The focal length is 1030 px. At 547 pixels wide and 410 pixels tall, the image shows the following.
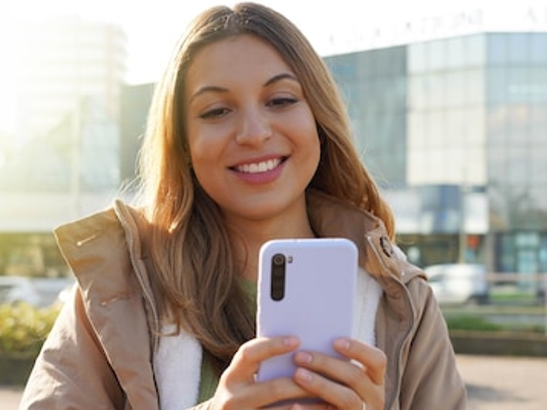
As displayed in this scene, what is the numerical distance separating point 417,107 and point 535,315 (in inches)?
1482

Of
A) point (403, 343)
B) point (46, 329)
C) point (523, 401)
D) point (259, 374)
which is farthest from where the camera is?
point (46, 329)

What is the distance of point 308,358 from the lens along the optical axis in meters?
1.49

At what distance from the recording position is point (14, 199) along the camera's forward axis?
55725 mm

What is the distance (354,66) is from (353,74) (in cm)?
43

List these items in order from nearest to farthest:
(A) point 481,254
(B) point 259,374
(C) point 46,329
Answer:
(B) point 259,374 < (C) point 46,329 < (A) point 481,254

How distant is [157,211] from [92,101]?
66737 mm

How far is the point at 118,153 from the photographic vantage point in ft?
212

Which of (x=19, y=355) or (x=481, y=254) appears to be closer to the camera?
(x=19, y=355)

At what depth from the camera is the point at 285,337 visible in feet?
4.91

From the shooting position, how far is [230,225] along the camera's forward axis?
2.24 meters

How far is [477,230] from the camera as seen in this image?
52.5 meters

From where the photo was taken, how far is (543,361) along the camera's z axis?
17550 mm

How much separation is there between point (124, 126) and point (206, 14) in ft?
189

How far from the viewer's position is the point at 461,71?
5418 cm

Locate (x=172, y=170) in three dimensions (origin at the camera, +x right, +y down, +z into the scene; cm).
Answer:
(-22, -7, 221)

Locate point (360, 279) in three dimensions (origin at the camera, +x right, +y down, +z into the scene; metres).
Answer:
(0.18, 0.15, 2.09)

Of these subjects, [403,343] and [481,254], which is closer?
[403,343]

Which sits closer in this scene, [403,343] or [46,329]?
[403,343]

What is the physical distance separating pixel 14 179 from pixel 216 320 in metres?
60.1

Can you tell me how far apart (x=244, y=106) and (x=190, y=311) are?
1.41 ft

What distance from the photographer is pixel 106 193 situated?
5984 centimetres

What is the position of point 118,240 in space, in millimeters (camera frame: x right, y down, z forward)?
(-304, 71, 2030)
